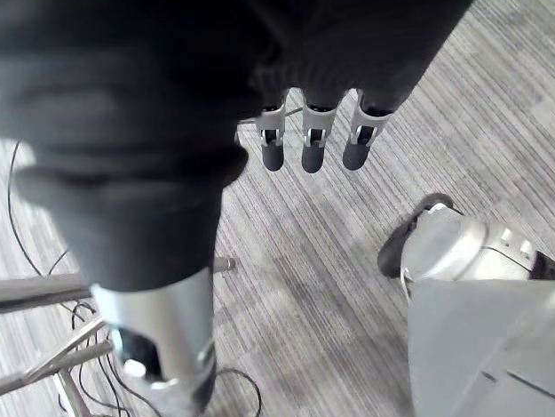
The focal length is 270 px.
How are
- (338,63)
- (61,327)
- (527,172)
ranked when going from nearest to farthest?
(338,63) → (527,172) → (61,327)

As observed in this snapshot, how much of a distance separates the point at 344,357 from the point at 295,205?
34.3 cm

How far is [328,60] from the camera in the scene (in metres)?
0.068

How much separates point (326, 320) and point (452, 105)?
517 mm

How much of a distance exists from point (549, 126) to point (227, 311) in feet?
2.498

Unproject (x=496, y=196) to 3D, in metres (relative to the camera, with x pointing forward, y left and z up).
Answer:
(0.525, -0.422, 0.024)

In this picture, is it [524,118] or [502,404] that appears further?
[524,118]

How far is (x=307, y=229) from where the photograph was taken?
603mm

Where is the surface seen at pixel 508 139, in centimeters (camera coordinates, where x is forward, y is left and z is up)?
(52.9, -44.6, 13.4)

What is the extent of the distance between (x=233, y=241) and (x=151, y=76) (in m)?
0.619

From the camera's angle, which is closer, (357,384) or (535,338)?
(535,338)

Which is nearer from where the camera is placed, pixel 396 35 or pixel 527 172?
pixel 396 35

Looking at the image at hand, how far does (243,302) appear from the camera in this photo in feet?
2.072

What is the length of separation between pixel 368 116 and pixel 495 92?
0.596m

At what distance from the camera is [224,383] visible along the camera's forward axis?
2.062 feet

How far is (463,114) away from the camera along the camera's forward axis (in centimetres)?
55.4

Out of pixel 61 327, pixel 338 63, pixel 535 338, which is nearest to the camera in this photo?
pixel 338 63

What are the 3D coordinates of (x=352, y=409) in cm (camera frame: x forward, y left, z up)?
(54.3, -15.5, -41.7)

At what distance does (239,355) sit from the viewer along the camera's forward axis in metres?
0.625

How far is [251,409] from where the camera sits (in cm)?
60.3

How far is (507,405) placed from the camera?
0.487 ft

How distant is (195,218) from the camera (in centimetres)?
6.8

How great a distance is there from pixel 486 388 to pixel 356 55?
210 mm
